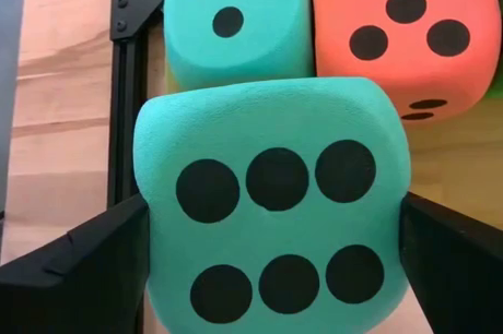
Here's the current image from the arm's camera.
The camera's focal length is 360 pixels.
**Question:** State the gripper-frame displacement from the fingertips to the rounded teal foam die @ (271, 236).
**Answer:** left: 0.003 m, then down: 0.001 m, then back: 0.016 m

